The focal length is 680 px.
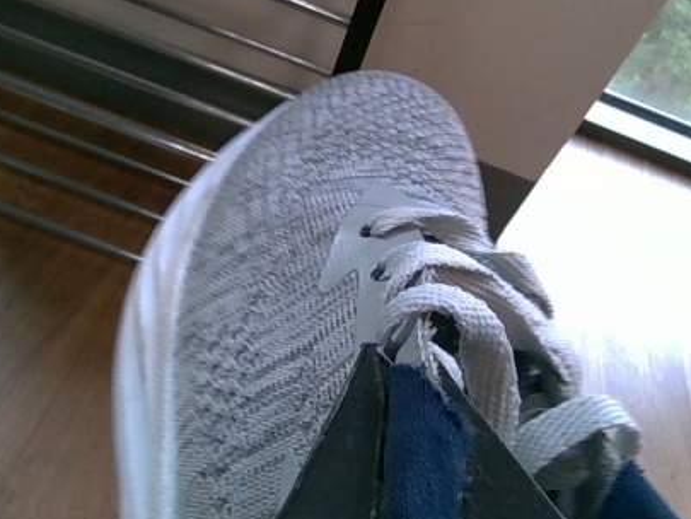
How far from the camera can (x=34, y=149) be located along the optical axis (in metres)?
0.737

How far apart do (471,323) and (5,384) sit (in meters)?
0.573

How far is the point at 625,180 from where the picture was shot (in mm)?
1235

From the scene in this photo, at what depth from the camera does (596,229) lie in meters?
1.109

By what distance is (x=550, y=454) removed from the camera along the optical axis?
10.6 cm

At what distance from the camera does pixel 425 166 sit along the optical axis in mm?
172

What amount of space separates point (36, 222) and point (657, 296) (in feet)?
2.858

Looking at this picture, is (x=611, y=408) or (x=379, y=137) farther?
(x=379, y=137)

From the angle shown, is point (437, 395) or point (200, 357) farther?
point (200, 357)

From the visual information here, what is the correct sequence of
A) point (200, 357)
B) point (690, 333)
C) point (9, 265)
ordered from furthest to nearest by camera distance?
1. point (690, 333)
2. point (9, 265)
3. point (200, 357)

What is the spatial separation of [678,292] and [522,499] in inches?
43.95

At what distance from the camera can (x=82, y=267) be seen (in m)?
0.669

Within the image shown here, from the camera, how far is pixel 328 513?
68 mm

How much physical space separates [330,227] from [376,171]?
25 millimetres

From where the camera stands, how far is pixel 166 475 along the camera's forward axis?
0.416 ft

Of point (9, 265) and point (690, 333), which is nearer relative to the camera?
point (9, 265)

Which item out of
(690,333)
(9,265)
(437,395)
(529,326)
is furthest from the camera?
(690,333)

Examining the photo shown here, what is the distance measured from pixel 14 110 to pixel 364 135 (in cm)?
71.0

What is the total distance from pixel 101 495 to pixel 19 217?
0.294 m

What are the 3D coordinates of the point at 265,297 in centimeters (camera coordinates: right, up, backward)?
(-1.6, -0.8, -13.9)

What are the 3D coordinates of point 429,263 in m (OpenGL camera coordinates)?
(0.014, -0.001, -0.111)

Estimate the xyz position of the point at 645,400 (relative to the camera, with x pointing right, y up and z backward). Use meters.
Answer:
(0.376, -0.175, -0.862)

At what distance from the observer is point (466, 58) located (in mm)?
498
